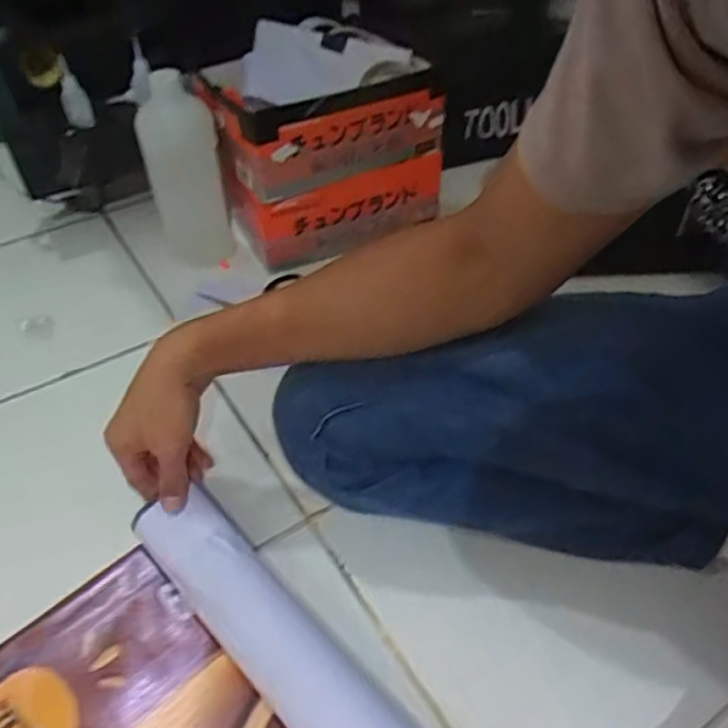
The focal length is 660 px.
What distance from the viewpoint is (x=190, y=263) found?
2.757 feet

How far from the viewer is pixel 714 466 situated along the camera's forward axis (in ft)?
1.458

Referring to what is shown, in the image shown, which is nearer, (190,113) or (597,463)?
(597,463)

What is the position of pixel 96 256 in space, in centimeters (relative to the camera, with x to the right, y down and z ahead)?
(-36.8, -14.8, 90.6)

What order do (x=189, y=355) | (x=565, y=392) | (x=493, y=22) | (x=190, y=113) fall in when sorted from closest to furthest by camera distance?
(x=565, y=392), (x=189, y=355), (x=190, y=113), (x=493, y=22)

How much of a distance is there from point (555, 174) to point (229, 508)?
0.382 m

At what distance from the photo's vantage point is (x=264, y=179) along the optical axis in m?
0.744

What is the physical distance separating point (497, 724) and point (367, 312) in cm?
30.6

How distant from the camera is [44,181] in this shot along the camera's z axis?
83.2 cm

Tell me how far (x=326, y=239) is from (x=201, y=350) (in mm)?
380

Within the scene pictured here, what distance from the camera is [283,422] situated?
1.656 ft

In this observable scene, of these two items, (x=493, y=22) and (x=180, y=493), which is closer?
(x=180, y=493)

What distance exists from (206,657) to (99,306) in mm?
655

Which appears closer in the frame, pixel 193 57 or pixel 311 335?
pixel 311 335

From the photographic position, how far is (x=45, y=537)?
62.8 cm

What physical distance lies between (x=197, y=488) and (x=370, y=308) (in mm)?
232

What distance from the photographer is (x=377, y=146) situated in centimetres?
79.5

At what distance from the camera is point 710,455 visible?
44.3cm

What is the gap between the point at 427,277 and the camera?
0.462 meters

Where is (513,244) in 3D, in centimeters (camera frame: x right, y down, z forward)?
(10.1, -8.1, 44.4)

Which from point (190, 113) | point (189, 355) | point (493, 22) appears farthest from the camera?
point (493, 22)

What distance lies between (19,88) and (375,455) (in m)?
0.658

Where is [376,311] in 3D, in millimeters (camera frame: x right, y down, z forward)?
(9, -38, 473)
